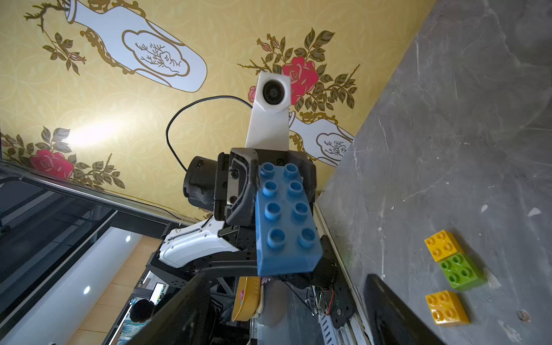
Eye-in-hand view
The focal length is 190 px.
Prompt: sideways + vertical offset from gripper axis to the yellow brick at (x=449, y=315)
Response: right: 20.2 centimeters, then down: 16.2 centimeters

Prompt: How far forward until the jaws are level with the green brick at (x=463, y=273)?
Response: about 10.1 centimeters

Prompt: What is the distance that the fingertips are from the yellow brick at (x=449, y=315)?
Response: about 27.1 centimeters

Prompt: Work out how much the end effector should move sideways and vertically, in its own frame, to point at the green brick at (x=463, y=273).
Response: right: 22.1 centimeters, then down: 12.2 centimeters

